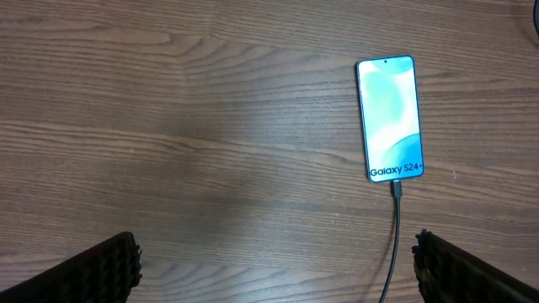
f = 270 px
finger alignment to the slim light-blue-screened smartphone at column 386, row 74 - right: 0.147m / up: 0.009m
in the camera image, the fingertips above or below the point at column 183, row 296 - above
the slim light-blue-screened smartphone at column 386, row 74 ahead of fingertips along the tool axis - 0.281m
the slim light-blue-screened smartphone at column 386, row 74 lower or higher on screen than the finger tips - higher
